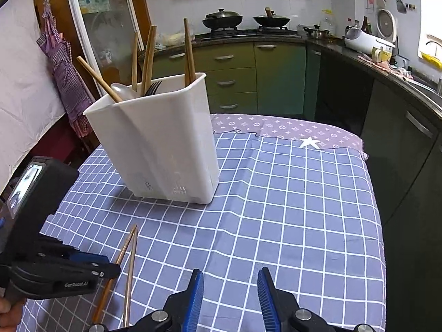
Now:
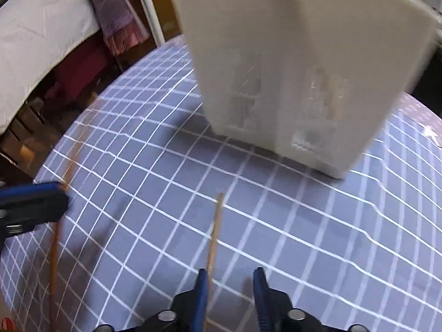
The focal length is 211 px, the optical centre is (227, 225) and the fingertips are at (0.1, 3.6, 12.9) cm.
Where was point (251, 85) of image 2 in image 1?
[135, 165]
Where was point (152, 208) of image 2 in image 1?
[103, 244]
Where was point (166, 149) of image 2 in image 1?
[110, 210]
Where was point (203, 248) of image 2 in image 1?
[128, 260]
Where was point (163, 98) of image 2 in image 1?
[108, 179]
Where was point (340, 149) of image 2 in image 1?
[190, 185]
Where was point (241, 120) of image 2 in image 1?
[144, 185]
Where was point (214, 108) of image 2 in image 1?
[127, 181]
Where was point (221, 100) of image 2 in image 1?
[128, 176]
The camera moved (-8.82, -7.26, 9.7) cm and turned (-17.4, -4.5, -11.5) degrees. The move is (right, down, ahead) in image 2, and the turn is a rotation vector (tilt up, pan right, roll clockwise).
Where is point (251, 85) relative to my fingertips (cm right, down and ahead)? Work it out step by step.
In image 1: (135, 165)
Lens distortion: too large to triangulate
Depth ≈ 11.4 cm
Right of the camera ≈ 1.6 cm
Down from the camera ≈ -9.0 cm
From the fingertips = (right, down, depth) - fingertips = (1.6, -9.0, 11.4) - (0.1, 3.6, 12.9) = (1.5, -12.6, -1.5) cm
Between the fingers? no
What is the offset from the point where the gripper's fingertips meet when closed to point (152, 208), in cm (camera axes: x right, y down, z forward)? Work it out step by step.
In image 1: (103, 244)
Lens distortion: significant, but it mostly cancels in the depth
Without the rotation = (103, 244) rotated by (17.4, 4.5, 11.5) degrees = (126, 156)
Disparity in y = 156 - 208 = -52 px
Pixels from centre = 156 - 225 = -69 px
Depth = (focal length × move down - pixels from centre × move ahead) / disparity = (211 × (-7.26) - (-69) × 9.7) / (-52) = (-1531.86 - (-669.3)) / (-52) = -862.56 / (-52) = 16.6 cm
Right of the camera ≈ -6.2 cm
Down from the camera ≈ -1.4 cm
From the fingertips = (right, down, depth) - fingertips = (-6.2, -1.4, 16.6) - (0.1, 3.6, 12.9) = (-6.3, -5.0, 3.7) cm
Between the fingers? no
